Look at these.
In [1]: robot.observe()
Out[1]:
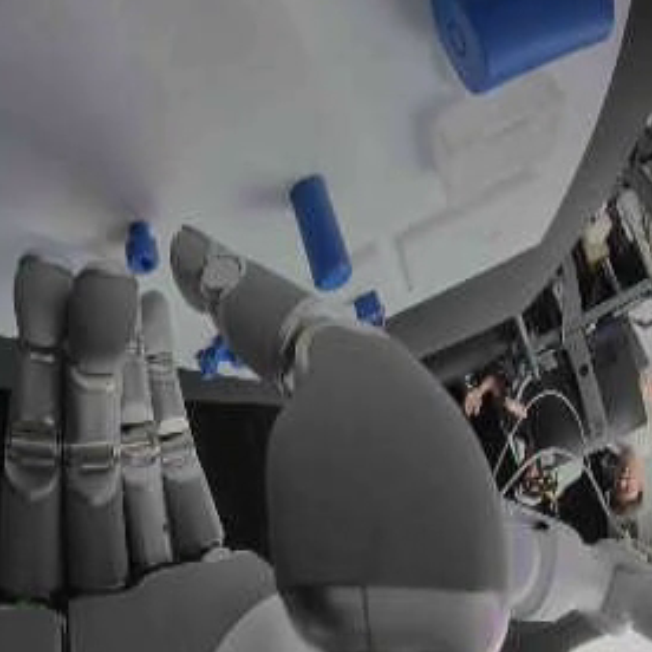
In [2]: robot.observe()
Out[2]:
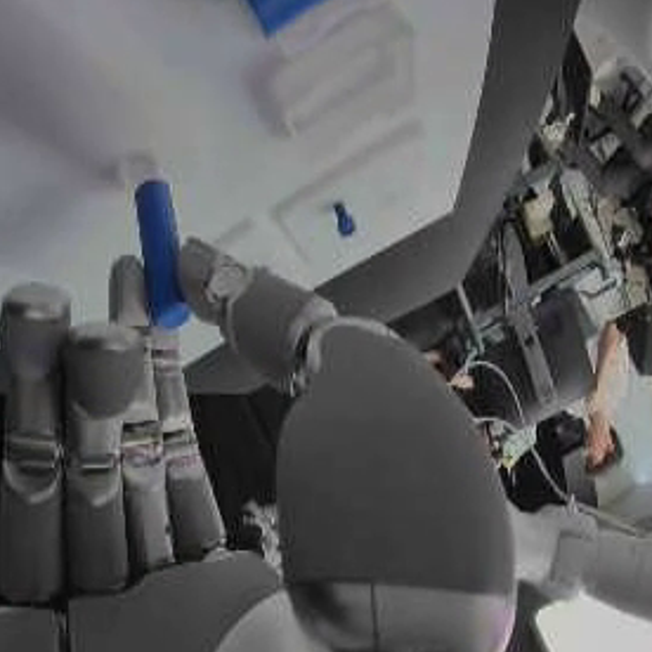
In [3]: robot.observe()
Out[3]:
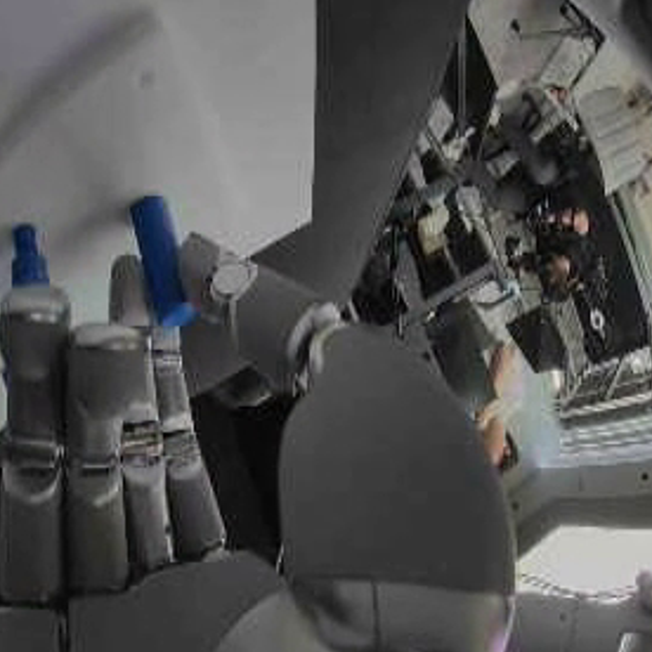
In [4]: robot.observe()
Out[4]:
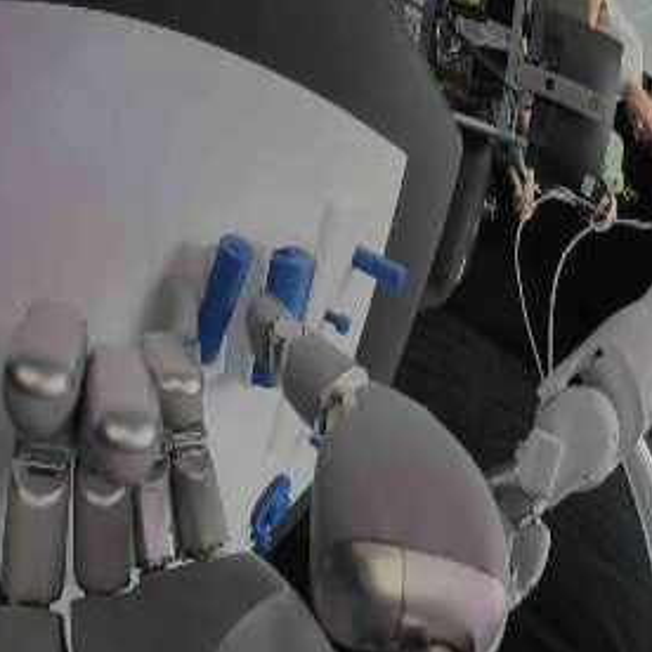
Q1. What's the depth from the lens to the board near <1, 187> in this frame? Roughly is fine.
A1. About 0.05 m.

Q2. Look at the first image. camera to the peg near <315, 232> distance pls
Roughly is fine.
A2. About 0.13 m.

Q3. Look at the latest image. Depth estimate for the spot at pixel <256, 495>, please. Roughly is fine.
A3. About 0.29 m.

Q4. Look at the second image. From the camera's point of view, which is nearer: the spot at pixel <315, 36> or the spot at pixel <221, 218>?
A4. The spot at pixel <315, 36>.

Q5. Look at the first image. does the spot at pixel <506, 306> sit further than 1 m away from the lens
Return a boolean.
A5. False

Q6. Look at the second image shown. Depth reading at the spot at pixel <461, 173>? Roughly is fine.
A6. About 0.29 m.

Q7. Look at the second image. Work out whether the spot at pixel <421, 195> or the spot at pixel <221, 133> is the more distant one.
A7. The spot at pixel <421, 195>.

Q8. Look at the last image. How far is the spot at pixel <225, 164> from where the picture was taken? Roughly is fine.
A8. About 0.13 m.

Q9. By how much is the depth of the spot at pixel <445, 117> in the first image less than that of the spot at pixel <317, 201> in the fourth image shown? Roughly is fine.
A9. 0.06 m.

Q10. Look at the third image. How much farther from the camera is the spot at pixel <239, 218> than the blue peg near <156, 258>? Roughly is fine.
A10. About 0.07 m.

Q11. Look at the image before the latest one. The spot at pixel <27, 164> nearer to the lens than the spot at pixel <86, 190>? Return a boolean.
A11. True

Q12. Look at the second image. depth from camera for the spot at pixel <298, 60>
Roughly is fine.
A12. About 0.13 m.

